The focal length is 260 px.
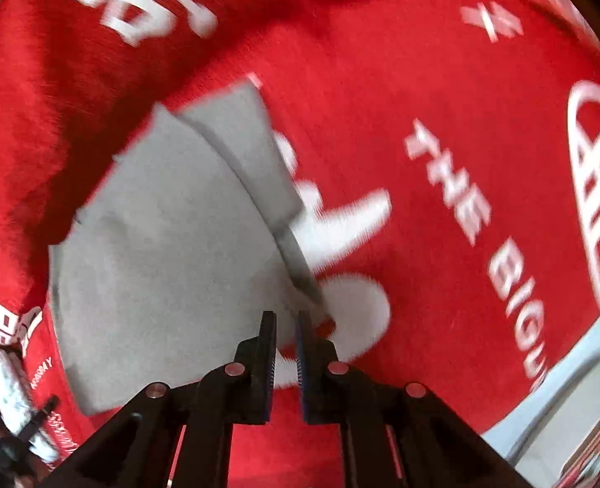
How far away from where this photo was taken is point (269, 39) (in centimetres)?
21.8

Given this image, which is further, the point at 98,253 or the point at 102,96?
the point at 98,253

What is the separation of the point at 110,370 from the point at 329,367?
302mm

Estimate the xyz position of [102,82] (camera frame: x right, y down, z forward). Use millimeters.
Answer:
(-202, -172, 167)

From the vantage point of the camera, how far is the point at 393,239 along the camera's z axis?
16.9 cm

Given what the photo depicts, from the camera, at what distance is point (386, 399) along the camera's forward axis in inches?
2.66

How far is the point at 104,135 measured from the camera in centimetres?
22.1

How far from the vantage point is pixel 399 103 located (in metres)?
0.182

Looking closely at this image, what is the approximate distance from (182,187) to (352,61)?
20.2 cm

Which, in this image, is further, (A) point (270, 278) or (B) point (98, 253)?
(B) point (98, 253)

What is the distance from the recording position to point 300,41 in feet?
0.694

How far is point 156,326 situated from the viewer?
208 mm

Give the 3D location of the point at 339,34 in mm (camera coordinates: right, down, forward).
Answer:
(45, -224, 204)

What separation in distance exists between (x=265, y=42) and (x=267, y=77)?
59 mm

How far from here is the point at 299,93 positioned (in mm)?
206

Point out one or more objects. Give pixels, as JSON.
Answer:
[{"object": "red cloth", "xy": [456, 138]}]

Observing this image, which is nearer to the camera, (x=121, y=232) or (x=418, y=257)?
(x=418, y=257)

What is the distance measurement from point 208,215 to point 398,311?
0.536 feet
